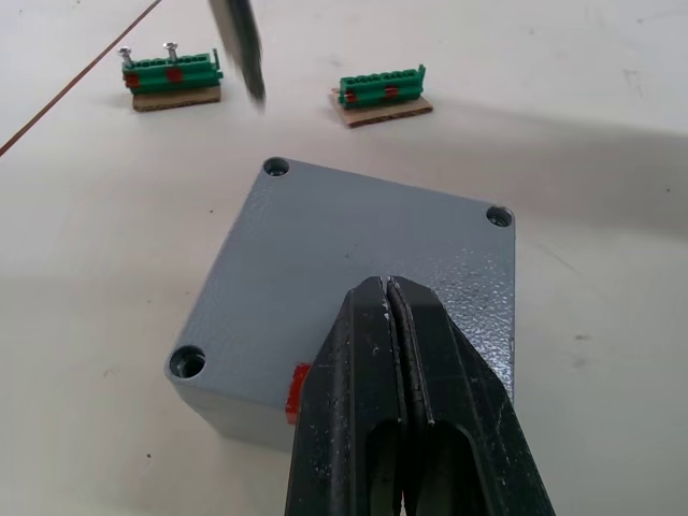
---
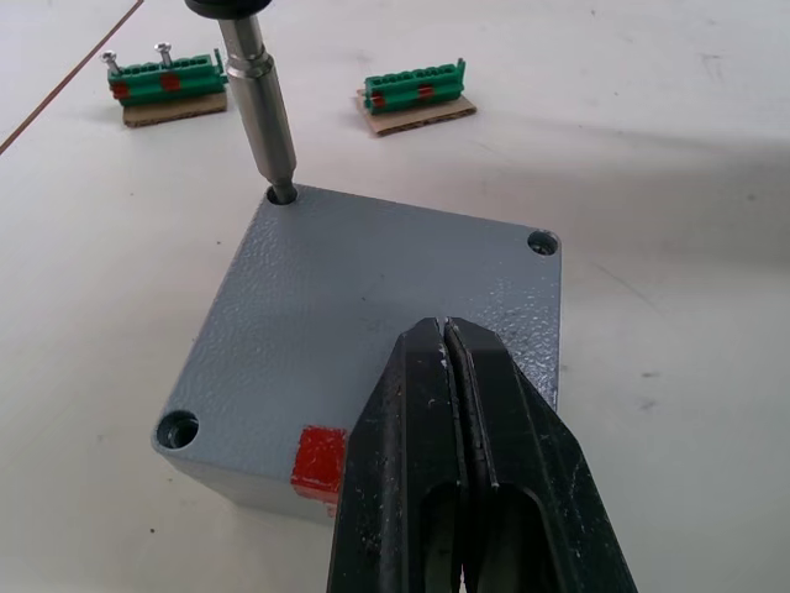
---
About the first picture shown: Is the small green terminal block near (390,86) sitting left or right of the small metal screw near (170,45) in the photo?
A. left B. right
B
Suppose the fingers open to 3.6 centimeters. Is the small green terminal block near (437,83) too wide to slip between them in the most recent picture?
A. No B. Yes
A
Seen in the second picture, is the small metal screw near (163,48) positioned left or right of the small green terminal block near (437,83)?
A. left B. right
A
